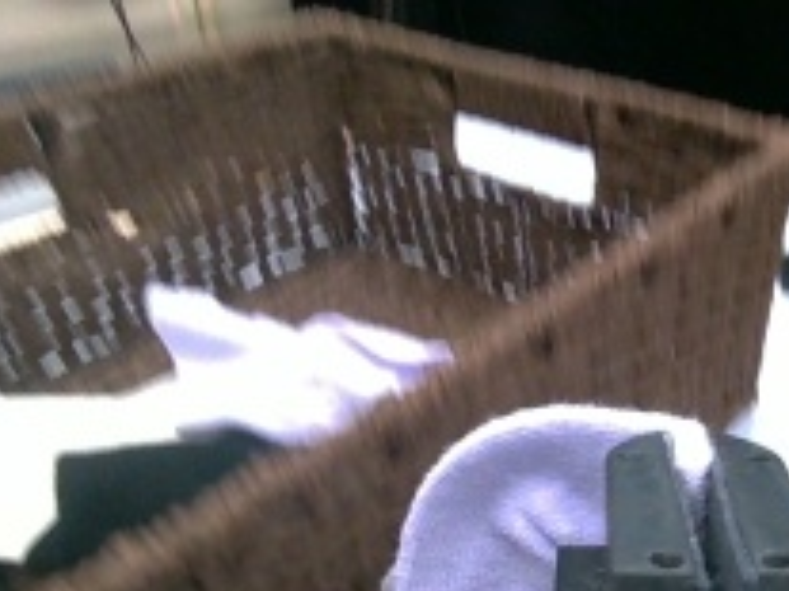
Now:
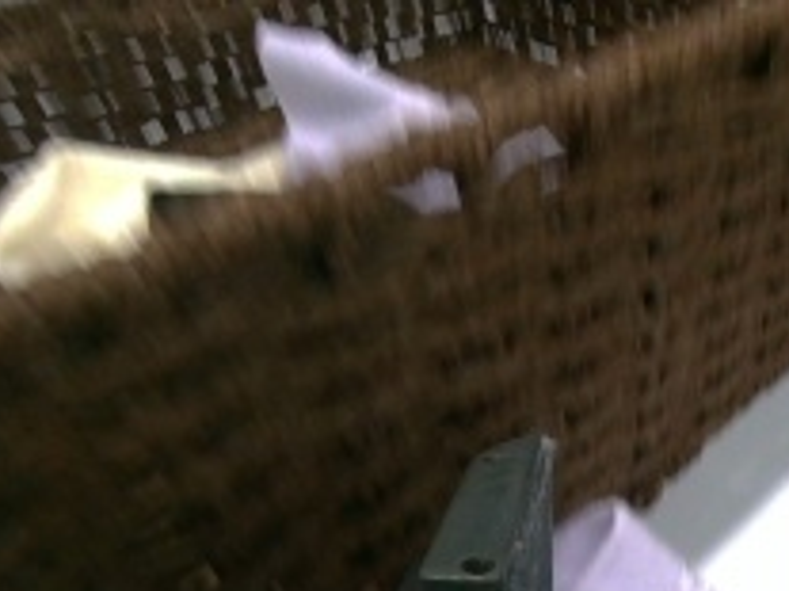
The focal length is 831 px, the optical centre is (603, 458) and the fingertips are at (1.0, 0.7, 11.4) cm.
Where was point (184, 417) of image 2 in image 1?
out of view
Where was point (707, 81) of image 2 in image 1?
[502, 368]
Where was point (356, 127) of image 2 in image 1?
[237, 363]
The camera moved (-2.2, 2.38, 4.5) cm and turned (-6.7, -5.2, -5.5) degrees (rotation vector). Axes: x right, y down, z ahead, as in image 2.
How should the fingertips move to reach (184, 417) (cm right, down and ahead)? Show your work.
Match in image 1: out of view, so can't triangulate
Depth by eye ~ 10.5 cm
Right of the camera = (x - centre x) * depth / focal length = (184 - 603) * 10.5 / 831 = -5.3 cm
Down from the camera = (y - centre y) * depth / focal length = (417 - 458) * 10.5 / 831 = -0.5 cm
From the fingertips = (right, down, depth) - fingertips = (-5.3, -0.5, 10.5) - (1.0, 0.7, 11.4) = (-6.3, -1.2, -0.9) cm
Between the fingers? no
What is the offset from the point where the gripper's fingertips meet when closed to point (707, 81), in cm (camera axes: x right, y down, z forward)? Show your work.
Match in image 1: (502, 368)
Lens distortion: small
With the camera's turn undone = (502, 368) rotated by (6.7, 5.2, 5.5) degrees = (591, 263)
Shift in y = 263 - 81 = 182 px
Pixels from centre = 263 - 458 = -195 px
Depth = (focal length * move down - pixels from centre * move ahead) / shift = (831 * 2.38 - (-195) * 4.5) / 182 = (1977.78 - (-877.5)) / 182 = 2855.28 / 182 = 15.7 cm
Right of the camera = (x - centre x) * depth / focal length = (707 - 603) * 15.7 / 831 = 2.0 cm
Down from the camera = (y - centre y) * depth / focal length = (81 - 458) * 15.7 / 831 = -7.1 cm
From the fingertips = (right, down, depth) - fingertips = (2.0, -7.1, 15.7) - (1.0, 0.7, 11.4) = (1.0, -7.8, 4.3) cm
Between the fingers? no
